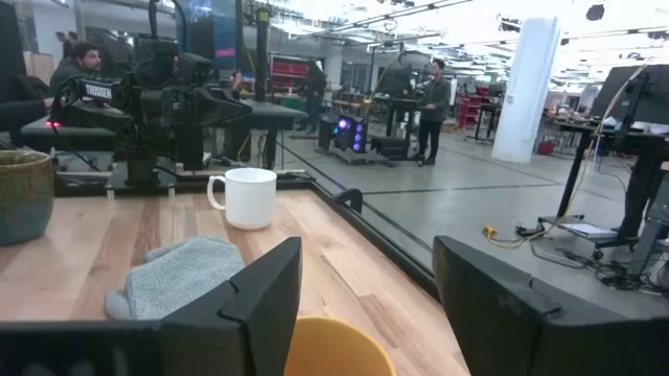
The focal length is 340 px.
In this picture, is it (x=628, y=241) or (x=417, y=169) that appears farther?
(x=417, y=169)

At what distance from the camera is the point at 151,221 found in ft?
1.88

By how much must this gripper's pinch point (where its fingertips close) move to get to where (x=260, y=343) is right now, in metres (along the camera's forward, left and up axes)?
(-0.042, 0.025, -0.012)

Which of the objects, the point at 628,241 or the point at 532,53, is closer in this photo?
the point at 628,241

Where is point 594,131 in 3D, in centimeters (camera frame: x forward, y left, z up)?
(270.3, -209.2, 47.3)

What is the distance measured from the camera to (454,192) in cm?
419.3

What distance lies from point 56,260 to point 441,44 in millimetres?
6481

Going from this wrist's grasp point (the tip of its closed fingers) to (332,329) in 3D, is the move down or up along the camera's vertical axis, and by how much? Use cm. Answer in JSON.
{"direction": "down", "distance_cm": 6.9}

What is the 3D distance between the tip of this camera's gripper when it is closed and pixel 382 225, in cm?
297.5

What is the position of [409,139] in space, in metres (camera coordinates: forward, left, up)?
(5.216, -1.147, 0.774)

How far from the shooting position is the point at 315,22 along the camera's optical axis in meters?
5.62

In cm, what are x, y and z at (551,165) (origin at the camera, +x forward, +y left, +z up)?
(582.9, -375.6, 41.9)

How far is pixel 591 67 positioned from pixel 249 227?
673.5 centimetres

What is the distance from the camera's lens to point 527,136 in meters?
5.33

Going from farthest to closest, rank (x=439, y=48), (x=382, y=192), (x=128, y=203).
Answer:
1. (x=439, y=48)
2. (x=382, y=192)
3. (x=128, y=203)

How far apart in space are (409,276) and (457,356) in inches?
6.00

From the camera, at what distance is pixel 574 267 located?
8.391ft

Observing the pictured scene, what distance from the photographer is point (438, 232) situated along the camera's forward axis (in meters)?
3.00

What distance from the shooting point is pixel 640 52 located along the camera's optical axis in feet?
16.57

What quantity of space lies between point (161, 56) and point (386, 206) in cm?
307.1

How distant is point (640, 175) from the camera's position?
104.30 inches

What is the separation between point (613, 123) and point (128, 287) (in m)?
3.33

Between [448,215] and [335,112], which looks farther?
[335,112]

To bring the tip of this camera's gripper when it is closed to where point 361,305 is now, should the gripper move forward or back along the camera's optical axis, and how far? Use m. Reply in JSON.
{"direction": "forward", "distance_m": 0.299}

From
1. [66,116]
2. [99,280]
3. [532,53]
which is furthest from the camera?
[532,53]

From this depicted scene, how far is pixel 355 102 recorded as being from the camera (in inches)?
212.34

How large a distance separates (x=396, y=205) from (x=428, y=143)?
7.360 ft
